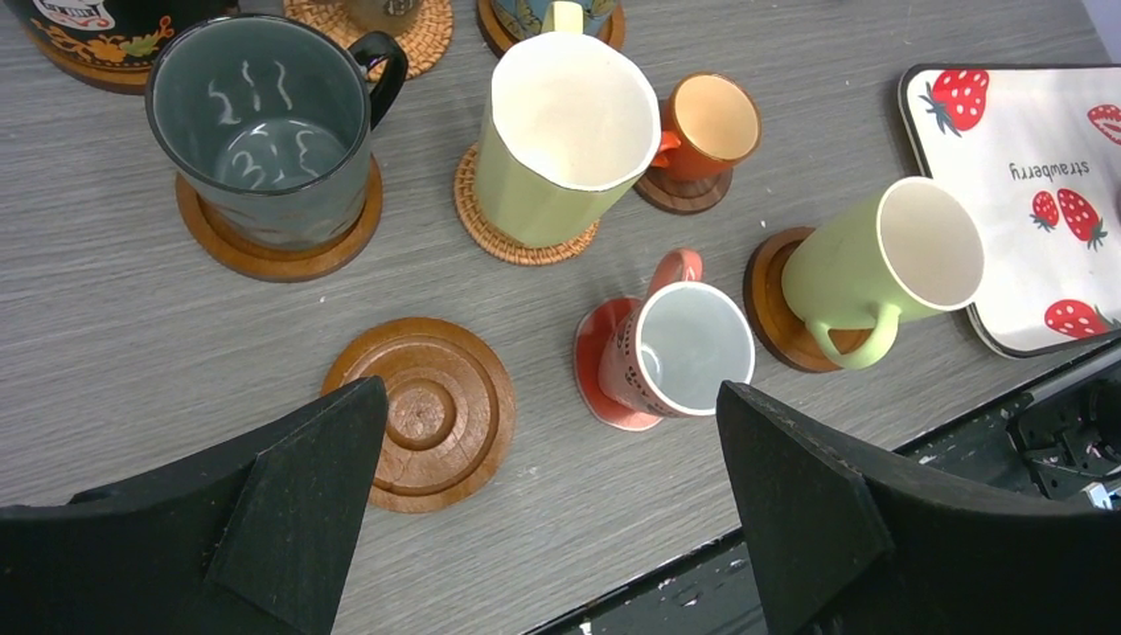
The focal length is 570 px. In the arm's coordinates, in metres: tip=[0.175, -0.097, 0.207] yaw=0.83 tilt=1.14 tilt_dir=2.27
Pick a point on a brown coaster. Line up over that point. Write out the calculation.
Brown coaster: at (438, 367)
Spot straight below the gripper: (462, 431)
Offset right in the image: about -0.015 m
Offset up in the image: about 0.037 m
Image right, in the arm's axes = (cos(yaw), sin(yaw)) = (cos(0.83), sin(0.83)) = (0.675, 0.738)
Image up, in the arm's axes = (-sin(yaw), cos(yaw)) = (-0.738, 0.675)
Move = offset right * image right + offset up * image up = -0.015 * (0.675, 0.738) + 0.037 * (-0.738, 0.675) = (-0.037, 0.014) m
Target = tip + move = (0.175, -0.097) + (-0.037, 0.014) = (0.138, -0.083) m
Length of the move = sqrt((-0.037)^2 + 0.014^2) = 0.040 m
Already lined up (within 0.02 m)? 0.040 >= 0.02, so no
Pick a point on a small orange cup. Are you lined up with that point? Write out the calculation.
Small orange cup: at (710, 113)
Spot straight below the gripper: (462, 431)
Offset right in the image: about 0.143 m
Offset up in the image: about 0.198 m
Image right, in the arm's axes = (cos(yaw), sin(yaw)) = (cos(0.83), sin(0.83)) = (0.675, 0.738)
Image up, in the arm's axes = (-sin(yaw), cos(yaw)) = (-0.738, 0.675)
Move = offset right * image right + offset up * image up = 0.143 * (0.675, 0.738) + 0.198 * (-0.738, 0.675) = (-0.050, 0.239) m
Target = tip + move = (0.175, -0.097) + (-0.050, 0.239) = (0.125, 0.142) m
Length of the move = sqrt((-0.050)^2 + 0.239^2) = 0.244 m
Lined up (within 0.02 m)? 0.244 >= 0.02, so no
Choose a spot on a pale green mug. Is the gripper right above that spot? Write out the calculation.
Pale green mug: at (885, 270)
Spot straight below the gripper: (462, 431)
Offset right in the image: about 0.217 m
Offset up in the image: about 0.084 m
Image right, in the arm's axes = (cos(yaw), sin(yaw)) = (cos(0.83), sin(0.83)) = (0.675, 0.738)
Image up, in the arm's axes = (-sin(yaw), cos(yaw)) = (-0.738, 0.675)
Move = offset right * image right + offset up * image up = 0.217 * (0.675, 0.738) + 0.084 * (-0.738, 0.675) = (0.084, 0.217) m
Target = tip + move = (0.175, -0.097) + (0.084, 0.217) = (0.259, 0.120) m
Length of the move = sqrt(0.084^2 + 0.217^2) = 0.233 m
Lined up (within 0.02 m)? 0.233 >= 0.02, so no
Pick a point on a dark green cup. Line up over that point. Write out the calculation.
Dark green cup: at (266, 111)
Spot straight below the gripper: (462, 431)
Offset right in the image: about -0.114 m
Offset up in the image: about 0.162 m
Image right, in the arm's axes = (cos(yaw), sin(yaw)) = (cos(0.83), sin(0.83)) = (0.675, 0.738)
Image up, in the arm's axes = (-sin(yaw), cos(yaw)) = (-0.738, 0.675)
Move = offset right * image right + offset up * image up = -0.114 * (0.675, 0.738) + 0.162 * (-0.738, 0.675) = (-0.197, 0.025) m
Target = tip + move = (0.175, -0.097) + (-0.197, 0.025) = (-0.022, -0.072) m
Length of the move = sqrt((-0.197)^2 + 0.025^2) = 0.199 m
Already lined up (within 0.02 m)? 0.199 >= 0.02, so no
